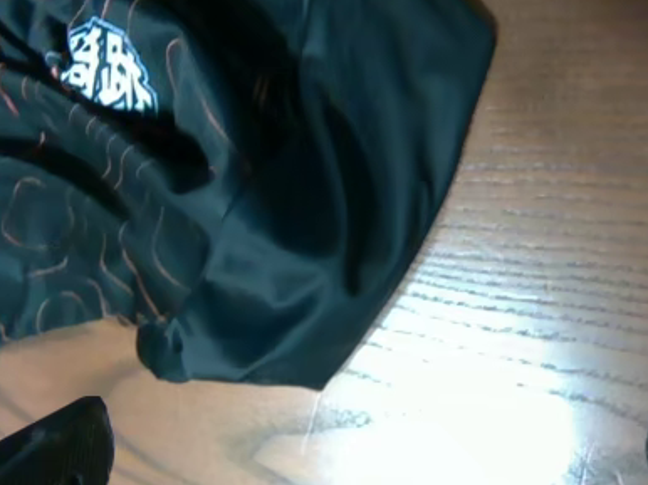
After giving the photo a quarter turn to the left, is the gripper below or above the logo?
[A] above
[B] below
A
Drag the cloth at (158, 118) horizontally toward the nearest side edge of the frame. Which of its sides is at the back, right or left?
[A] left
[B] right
B
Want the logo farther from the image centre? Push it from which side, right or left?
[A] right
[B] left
A
